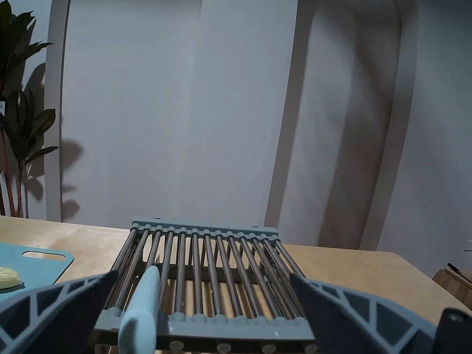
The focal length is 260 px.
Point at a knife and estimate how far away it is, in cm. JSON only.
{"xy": [139, 326], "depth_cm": 12.7}
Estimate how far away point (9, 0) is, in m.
1.160
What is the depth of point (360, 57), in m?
1.490
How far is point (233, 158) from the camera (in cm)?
145.3
